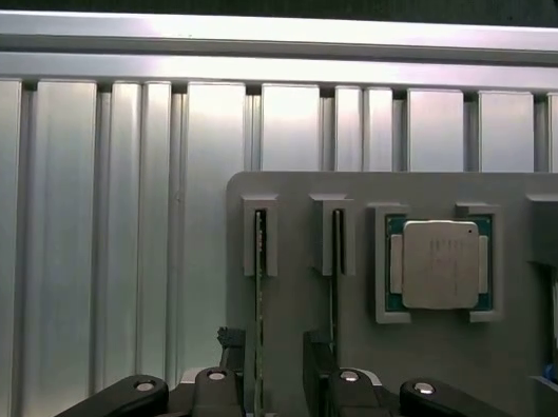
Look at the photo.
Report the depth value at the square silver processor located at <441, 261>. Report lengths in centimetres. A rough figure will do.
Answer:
approx. 20 cm
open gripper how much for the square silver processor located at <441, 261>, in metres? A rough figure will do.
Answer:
approx. 0.04 m
